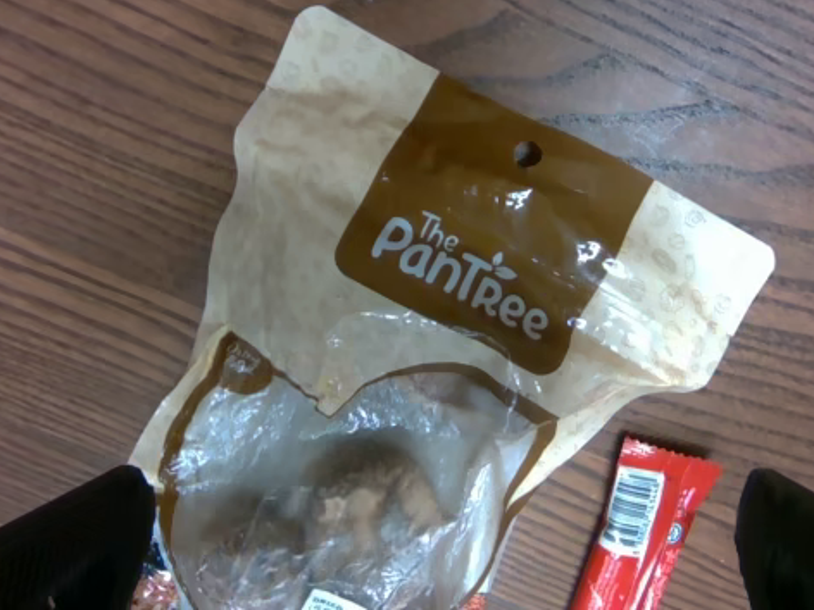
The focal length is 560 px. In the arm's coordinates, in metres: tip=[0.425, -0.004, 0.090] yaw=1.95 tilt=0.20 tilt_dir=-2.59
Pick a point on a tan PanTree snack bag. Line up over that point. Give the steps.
Tan PanTree snack bag: pixel (473, 285)
Where the gripper would land: (442, 360)
Offset right in the picture ≈ 0.008 m
Offset up in the picture ≈ 0.023 m
Picture right, in the arm's axes = (cos(yaw), sin(yaw)) = (cos(1.95), sin(1.95)) = (-0.370, 0.929)
Picture up, in the arm's axes = (-sin(yaw), cos(yaw)) = (-0.929, -0.370)
Move = offset right × picture right + offset up × picture up = 0.008 × (-0.370, 0.929) + 0.023 × (-0.929, -0.370) = (-0.024, -0.001) m
New position = tip + move = (0.425, -0.004) + (-0.024, -0.001) = (0.401, -0.005) m
Length of the move = √((-0.024)² + (-0.001)²) = 0.024 m
Lined up to begin with (within 0.02 m)? 0.024 ≥ 0.02, so no
